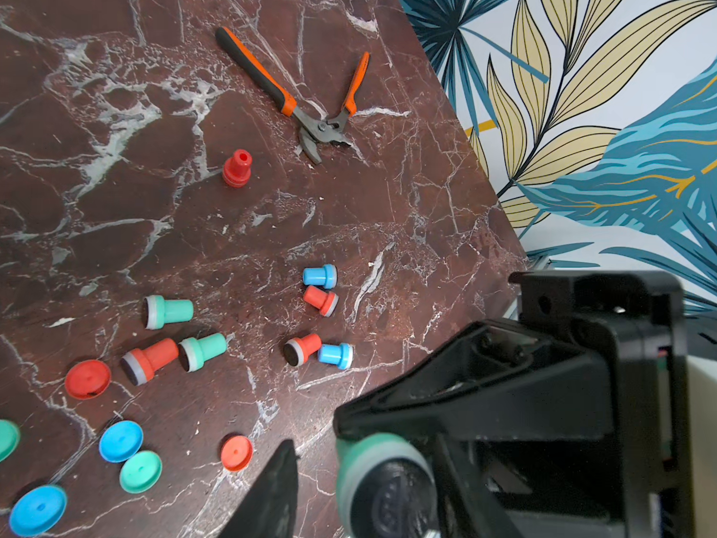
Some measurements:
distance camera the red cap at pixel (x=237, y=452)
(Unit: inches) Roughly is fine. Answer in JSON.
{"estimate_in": 11}
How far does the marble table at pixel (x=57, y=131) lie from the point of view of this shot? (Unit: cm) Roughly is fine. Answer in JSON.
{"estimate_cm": 28}
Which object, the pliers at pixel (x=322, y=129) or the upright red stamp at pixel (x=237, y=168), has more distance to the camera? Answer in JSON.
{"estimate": "pliers"}
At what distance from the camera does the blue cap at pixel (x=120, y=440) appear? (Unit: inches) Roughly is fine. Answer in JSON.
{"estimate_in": 10}
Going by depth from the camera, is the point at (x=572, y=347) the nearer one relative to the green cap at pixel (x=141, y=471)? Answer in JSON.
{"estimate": true}
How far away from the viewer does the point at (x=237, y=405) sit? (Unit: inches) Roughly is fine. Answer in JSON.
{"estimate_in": 12}
